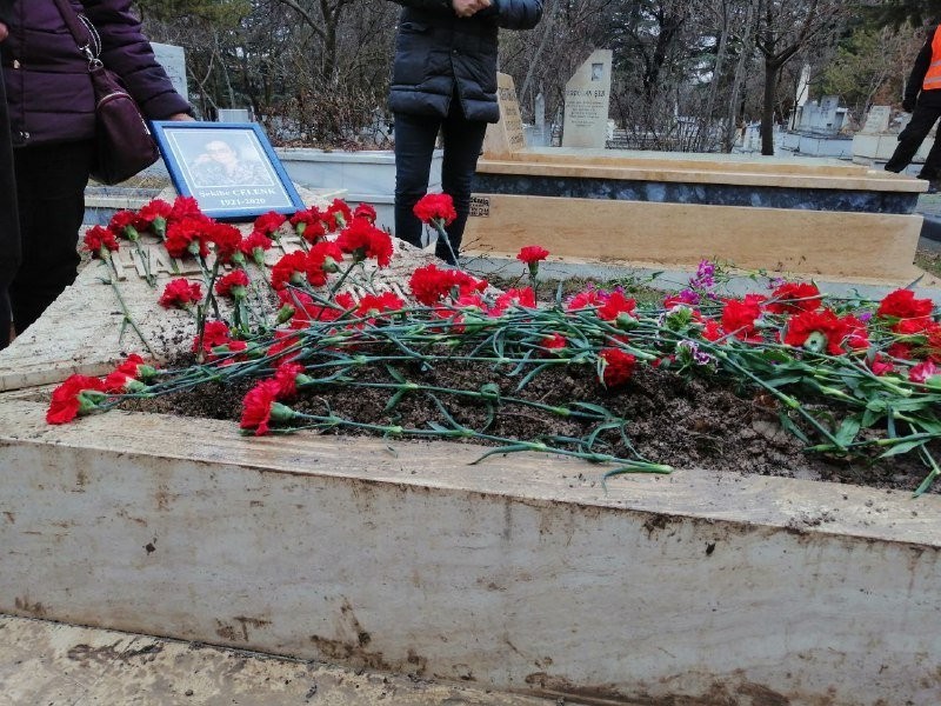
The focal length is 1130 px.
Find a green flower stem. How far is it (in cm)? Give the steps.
Location: (124, 307)
Opposite edges: (104, 260), (152, 357)
Span in pixels = sqrt((152 - 104)^2 + (357 - 260)^2) = 108 px
Actual span ≈ 23.1 cm
Distance = focal length * actual span / span in pixels = 1130 * 23.1 / 108 = 241.7 cm
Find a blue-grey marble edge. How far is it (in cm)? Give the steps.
Location: (699, 194)
Opposite edges: (476, 184), (914, 205)
Span in pixels = sqrt((914 - 476)^2 + (205 - 184)^2) = 439 px
Actual span ≈ 176.3 cm
Distance = focal length * actual span / span in pixels = 1130 * 176.3 / 439 = 453.8 cm
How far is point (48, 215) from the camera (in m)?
2.743
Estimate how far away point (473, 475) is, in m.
1.908
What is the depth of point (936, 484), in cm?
192.9
